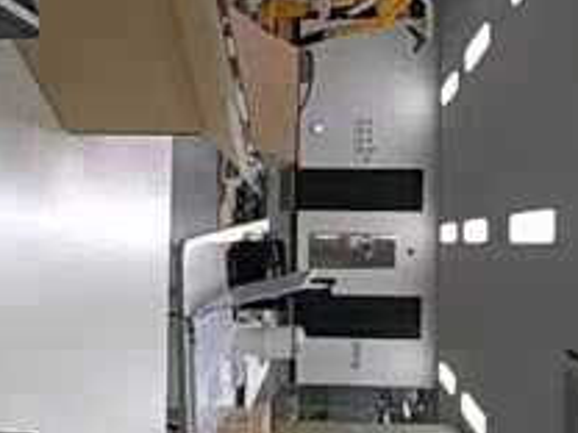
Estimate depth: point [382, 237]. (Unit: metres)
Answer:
10.65
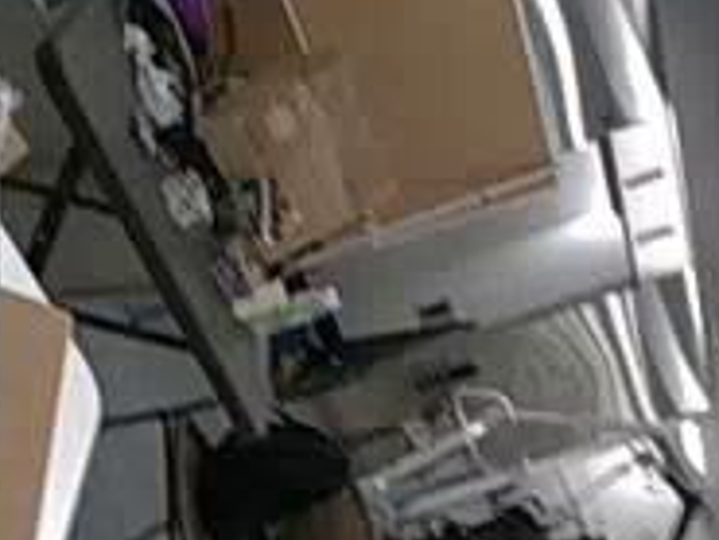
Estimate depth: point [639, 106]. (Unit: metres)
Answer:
4.26
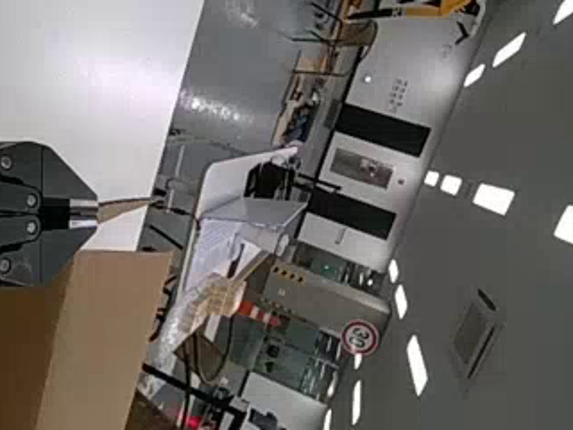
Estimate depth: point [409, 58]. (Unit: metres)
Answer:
9.63
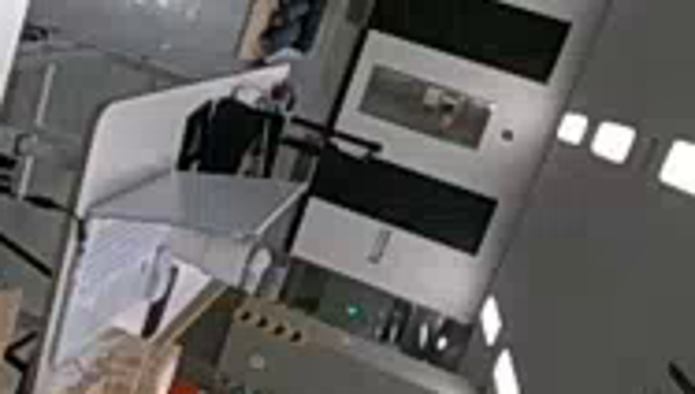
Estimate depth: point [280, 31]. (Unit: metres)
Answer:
5.11
